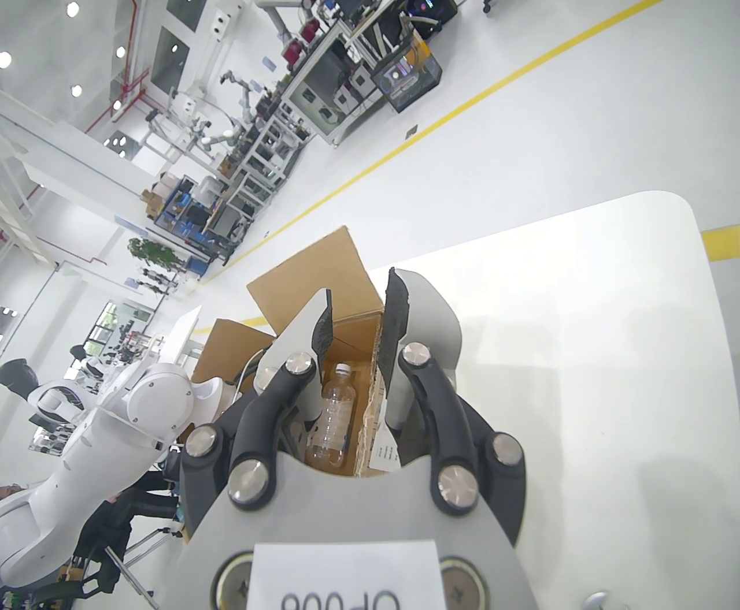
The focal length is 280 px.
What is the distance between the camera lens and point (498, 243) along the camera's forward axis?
471mm

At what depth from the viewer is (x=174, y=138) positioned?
15.914 ft

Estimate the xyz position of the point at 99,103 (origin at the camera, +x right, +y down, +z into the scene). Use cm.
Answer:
(-524.0, -377.7, 502.4)

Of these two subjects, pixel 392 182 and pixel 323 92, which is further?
pixel 323 92

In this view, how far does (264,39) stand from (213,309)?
480.1 centimetres

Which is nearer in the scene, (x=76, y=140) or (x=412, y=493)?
(x=412, y=493)

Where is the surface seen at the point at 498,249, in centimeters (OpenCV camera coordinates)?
(23.2, -7.3, 46.5)

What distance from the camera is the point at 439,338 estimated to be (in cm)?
9.9

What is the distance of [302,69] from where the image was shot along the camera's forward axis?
285.0cm

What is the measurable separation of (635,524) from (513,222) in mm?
1175

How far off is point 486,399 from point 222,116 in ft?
21.446

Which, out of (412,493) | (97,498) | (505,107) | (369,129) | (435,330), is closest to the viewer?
(412,493)

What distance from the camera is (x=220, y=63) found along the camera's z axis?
4959 mm

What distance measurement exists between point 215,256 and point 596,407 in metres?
5.913

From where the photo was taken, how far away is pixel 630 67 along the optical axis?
1083mm

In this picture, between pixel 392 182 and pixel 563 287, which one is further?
pixel 392 182

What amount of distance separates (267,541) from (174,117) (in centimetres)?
659.0

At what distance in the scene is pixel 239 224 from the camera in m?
5.046

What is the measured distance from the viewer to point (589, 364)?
0.990 feet

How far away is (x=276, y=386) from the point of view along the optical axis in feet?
0.266

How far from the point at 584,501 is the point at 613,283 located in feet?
0.797

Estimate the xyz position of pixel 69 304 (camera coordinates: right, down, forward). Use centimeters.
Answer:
(-592.4, 24.6, 522.9)

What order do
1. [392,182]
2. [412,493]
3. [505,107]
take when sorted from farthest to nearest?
[392,182]
[505,107]
[412,493]
